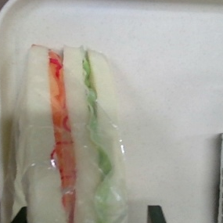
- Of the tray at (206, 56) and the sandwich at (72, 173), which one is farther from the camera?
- The tray is the more distant one.
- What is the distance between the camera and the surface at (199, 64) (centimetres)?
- I'd say 20.7 centimetres.
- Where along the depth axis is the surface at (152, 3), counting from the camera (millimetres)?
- Roughly 204 millimetres.
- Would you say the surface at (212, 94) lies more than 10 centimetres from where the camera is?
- yes
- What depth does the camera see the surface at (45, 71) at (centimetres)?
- Somewhere near 16.2 centimetres.
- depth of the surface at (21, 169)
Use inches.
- About 5.7 inches from the camera.
